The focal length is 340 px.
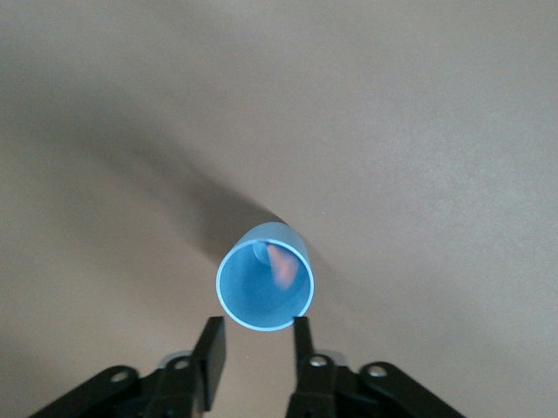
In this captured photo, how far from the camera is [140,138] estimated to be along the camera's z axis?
0.34 metres

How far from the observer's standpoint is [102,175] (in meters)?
0.35

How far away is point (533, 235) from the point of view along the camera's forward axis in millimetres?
348

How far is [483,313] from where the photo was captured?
0.37 metres

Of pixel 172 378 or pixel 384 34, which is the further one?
pixel 384 34

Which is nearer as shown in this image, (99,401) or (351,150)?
(99,401)

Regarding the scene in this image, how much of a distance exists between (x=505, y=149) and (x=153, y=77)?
1.149 ft

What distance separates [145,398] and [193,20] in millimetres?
311

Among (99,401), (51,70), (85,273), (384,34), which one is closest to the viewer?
(99,401)

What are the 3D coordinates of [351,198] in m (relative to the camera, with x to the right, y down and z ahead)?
(0.073, -0.013, 0.351)

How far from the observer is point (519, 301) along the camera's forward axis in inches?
14.47

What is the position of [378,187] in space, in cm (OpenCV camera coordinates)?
(10.0, -2.3, 34.7)

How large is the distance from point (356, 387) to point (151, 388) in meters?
0.07

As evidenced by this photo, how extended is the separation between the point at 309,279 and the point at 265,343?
0.17m

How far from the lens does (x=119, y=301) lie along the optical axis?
391 mm

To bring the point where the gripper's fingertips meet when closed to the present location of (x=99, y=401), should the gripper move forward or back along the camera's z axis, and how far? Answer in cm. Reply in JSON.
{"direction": "back", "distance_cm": 6.8}

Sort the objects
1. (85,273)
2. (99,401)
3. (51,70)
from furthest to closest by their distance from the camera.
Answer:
1. (85,273)
2. (51,70)
3. (99,401)

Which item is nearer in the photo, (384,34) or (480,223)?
(384,34)

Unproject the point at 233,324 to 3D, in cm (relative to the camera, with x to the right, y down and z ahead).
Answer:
(-5.7, 13.5, 39.7)

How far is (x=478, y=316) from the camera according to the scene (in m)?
0.38

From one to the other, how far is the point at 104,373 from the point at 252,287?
0.726ft

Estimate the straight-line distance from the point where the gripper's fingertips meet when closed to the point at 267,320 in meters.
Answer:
0.13

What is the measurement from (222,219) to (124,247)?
11.8 centimetres

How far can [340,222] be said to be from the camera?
359mm

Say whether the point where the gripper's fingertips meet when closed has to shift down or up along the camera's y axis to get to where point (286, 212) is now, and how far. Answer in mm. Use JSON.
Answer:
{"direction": "up", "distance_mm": 58}

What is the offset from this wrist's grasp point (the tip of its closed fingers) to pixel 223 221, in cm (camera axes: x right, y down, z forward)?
(-5.0, -4.8, 19.3)

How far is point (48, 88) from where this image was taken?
0.33m
